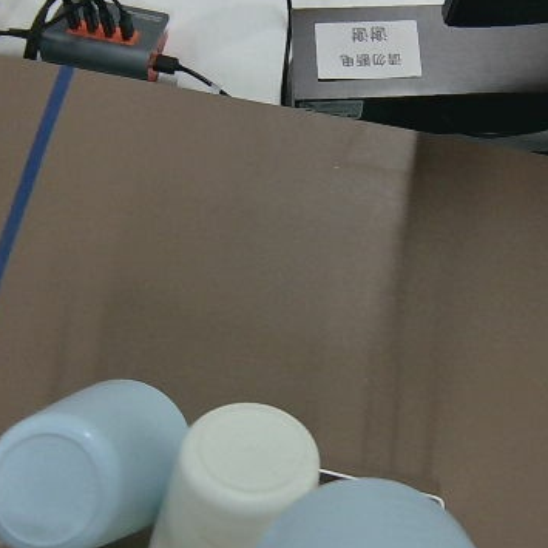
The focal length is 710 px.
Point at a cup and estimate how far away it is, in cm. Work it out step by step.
Location: (74, 479)
Endpoints: (54, 405), (120, 536)
Size in the image = sqrt((120 - 54)**2 + (536 - 405)**2) = 147 px
Physical size ~ 5.9 cm
Depth = focal length * physical size / size in the image = 710 * 5.9 / 147 = 28.5 cm
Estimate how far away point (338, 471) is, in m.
0.437
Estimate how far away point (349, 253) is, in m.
0.472
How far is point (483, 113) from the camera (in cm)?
56.8
